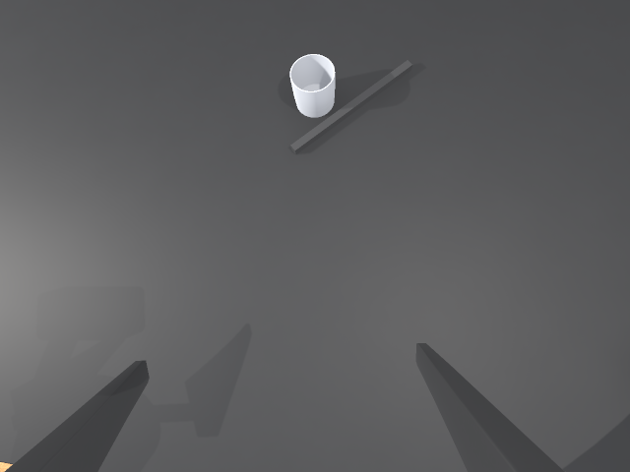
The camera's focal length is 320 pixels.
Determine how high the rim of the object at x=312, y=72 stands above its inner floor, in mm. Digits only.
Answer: 53
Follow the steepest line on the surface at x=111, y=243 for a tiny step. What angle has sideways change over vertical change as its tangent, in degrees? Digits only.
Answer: 90
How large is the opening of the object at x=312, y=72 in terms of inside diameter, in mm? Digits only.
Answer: 56
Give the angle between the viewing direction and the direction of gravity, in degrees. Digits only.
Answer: 15
